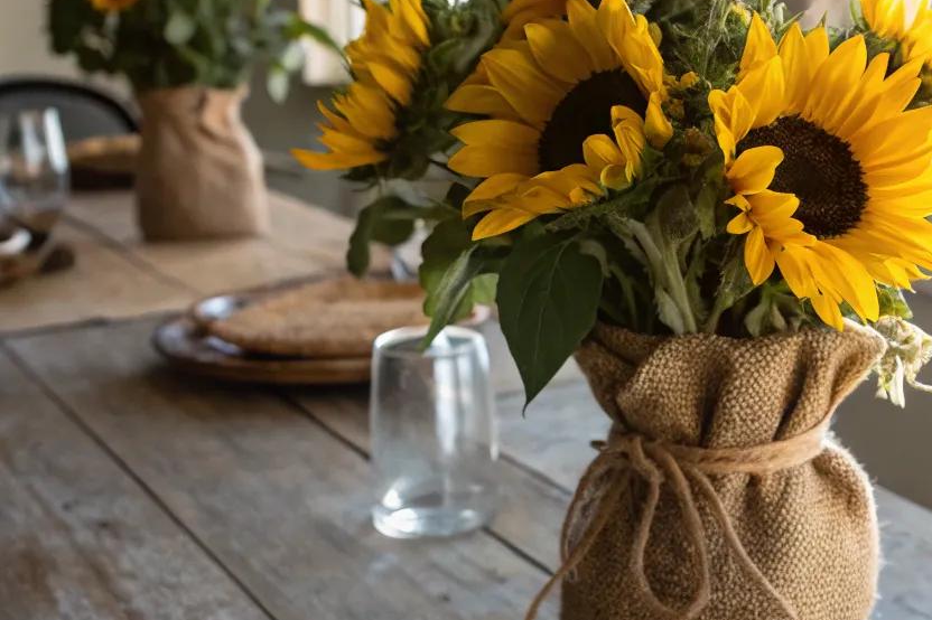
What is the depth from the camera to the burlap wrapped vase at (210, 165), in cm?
202.5
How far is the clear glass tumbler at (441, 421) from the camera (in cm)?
108.2
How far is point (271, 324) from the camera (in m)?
1.44
